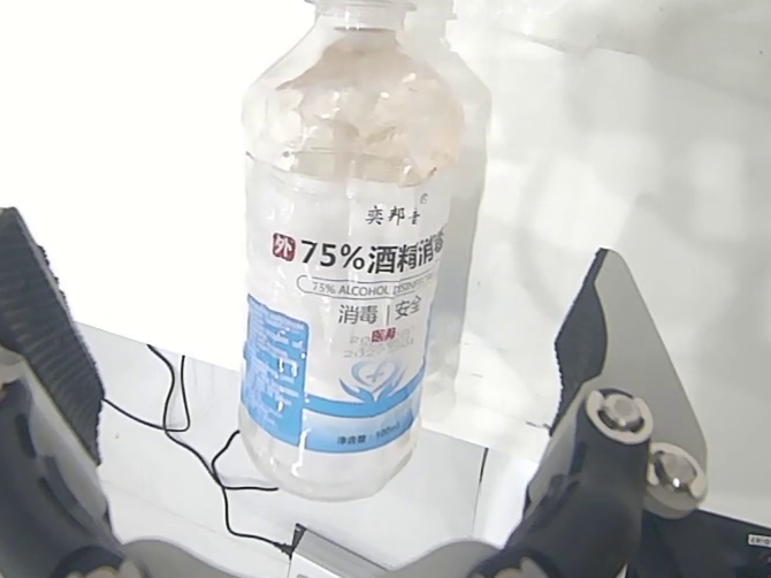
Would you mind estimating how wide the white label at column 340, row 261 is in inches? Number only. 2.2
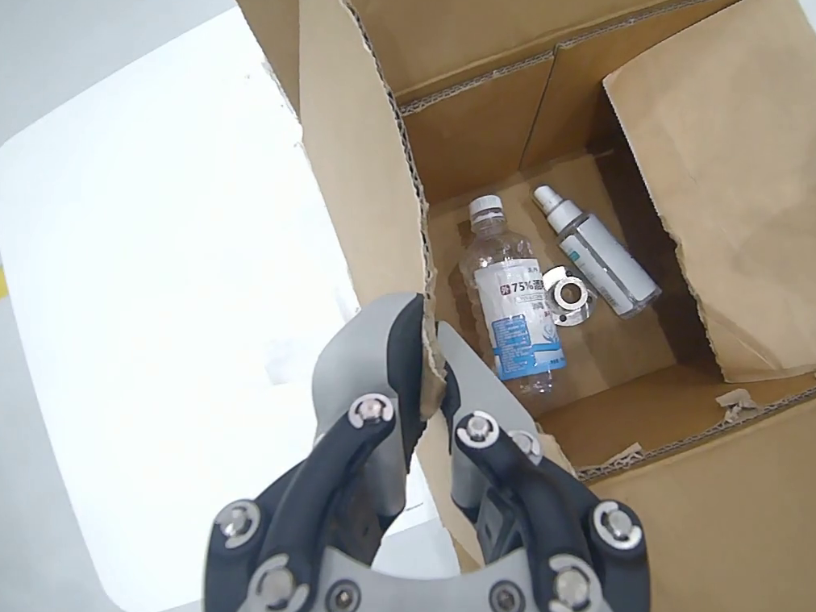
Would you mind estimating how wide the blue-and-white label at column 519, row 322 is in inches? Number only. 2.0
